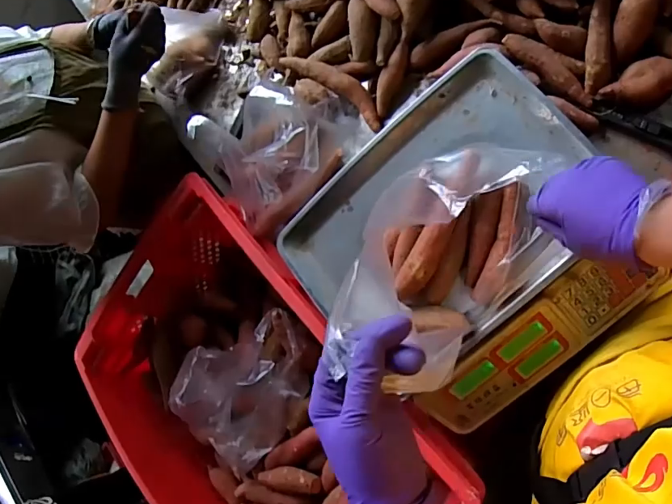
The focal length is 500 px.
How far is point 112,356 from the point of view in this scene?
84.8 centimetres

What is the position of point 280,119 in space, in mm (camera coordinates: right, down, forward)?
(-73, -163, 596)

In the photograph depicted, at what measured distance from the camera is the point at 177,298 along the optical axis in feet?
2.626

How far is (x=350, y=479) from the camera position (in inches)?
11.81

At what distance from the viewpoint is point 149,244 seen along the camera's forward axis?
2.590ft

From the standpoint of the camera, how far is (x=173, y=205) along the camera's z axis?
753 mm

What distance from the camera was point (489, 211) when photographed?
0.490 m

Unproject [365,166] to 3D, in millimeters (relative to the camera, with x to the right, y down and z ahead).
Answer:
(32, -99, 573)

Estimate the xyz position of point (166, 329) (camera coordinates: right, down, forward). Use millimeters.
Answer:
(-295, 121, 814)

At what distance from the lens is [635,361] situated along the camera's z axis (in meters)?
0.351

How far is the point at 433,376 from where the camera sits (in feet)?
1.114

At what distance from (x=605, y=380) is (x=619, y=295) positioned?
0.166 metres

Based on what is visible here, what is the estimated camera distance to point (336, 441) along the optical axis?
12.19 inches
